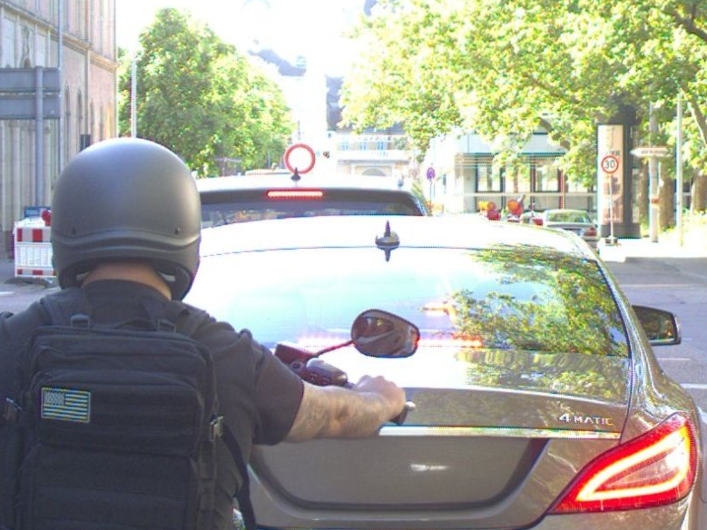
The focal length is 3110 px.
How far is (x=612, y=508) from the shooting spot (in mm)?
7892

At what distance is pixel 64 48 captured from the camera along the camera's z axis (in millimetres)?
77686

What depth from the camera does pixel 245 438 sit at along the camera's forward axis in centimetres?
513

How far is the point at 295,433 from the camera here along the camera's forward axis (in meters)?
5.23

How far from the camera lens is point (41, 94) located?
64810mm

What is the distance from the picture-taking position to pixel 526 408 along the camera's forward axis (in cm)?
799

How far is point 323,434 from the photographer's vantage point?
5.32 meters

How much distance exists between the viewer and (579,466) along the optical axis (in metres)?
7.98

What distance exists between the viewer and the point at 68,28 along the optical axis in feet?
258
